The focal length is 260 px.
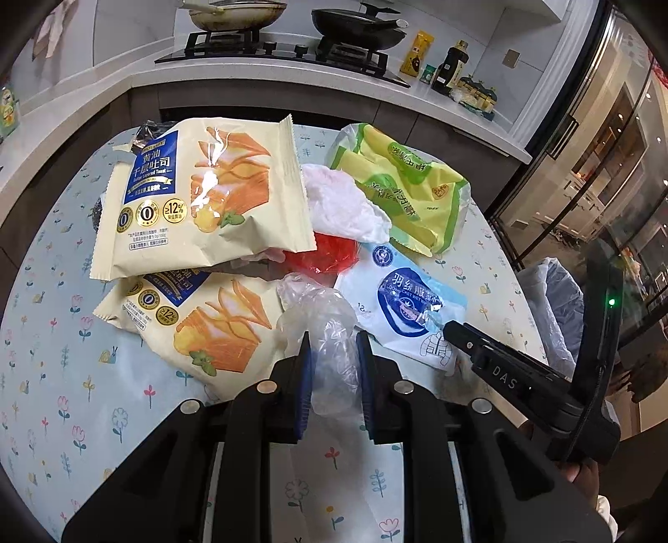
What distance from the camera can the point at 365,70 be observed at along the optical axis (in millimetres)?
581

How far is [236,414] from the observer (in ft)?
0.21

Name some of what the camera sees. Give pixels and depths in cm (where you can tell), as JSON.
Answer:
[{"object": "crumpled clear plastic bag", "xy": [321, 329]}, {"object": "pale frying pan", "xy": [237, 15]}, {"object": "bench", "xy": [62, 376]}, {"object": "gas hob", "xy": [284, 50]}, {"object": "crumpled white tissue", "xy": [342, 205], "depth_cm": 17.4}, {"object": "yellow-green plastic food bag", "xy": [400, 188], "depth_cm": 24.1}]

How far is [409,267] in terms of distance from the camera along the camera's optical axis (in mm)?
230

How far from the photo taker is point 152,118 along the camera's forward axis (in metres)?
0.48

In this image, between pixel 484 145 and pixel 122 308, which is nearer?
pixel 122 308

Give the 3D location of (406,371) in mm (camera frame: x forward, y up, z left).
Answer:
(194, -82, -59)

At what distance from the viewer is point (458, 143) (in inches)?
27.00

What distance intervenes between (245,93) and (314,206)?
1.839 feet

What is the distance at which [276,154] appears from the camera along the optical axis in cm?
14.5

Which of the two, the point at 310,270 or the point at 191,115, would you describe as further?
the point at 191,115

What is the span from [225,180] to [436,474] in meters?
0.16

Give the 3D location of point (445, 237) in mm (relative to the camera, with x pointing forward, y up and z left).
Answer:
(243, 34, -112)

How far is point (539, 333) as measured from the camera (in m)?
0.28

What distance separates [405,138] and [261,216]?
27.49 inches

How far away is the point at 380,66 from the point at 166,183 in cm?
85.8

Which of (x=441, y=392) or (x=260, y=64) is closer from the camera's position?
(x=441, y=392)

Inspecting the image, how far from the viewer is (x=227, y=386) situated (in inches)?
5.50
